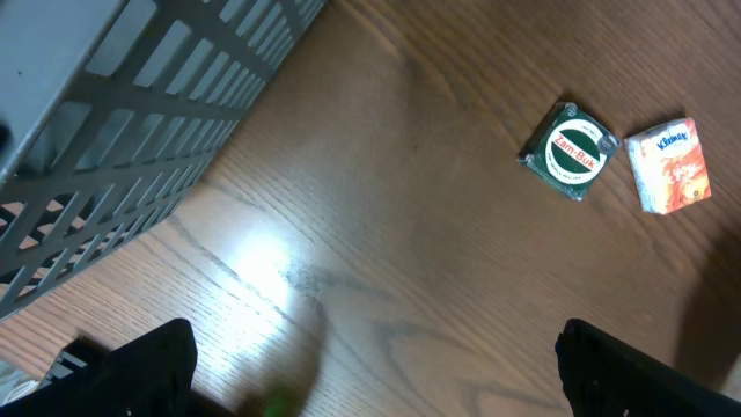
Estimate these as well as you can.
Q: How far away from the viewer does the grey basket located at (104, 163) sit?
Options: 30.7 centimeters | 7.4 centimeters | 15.0 centimeters
A: 15.0 centimeters
Q: The orange tissue pack located at (665, 150) closer than 81 centimeters to the fingertips?
Options: Yes | No
A: Yes
Q: Gripper needs to face the grey basket located at (104, 163). What's the shift across and up/down?
Options: right by 10.8 centimeters / down by 2.3 centimeters | left by 10.8 centimeters / up by 2.3 centimeters | left by 10.8 centimeters / down by 2.3 centimeters | right by 10.8 centimeters / up by 2.3 centimeters
A: left by 10.8 centimeters / up by 2.3 centimeters
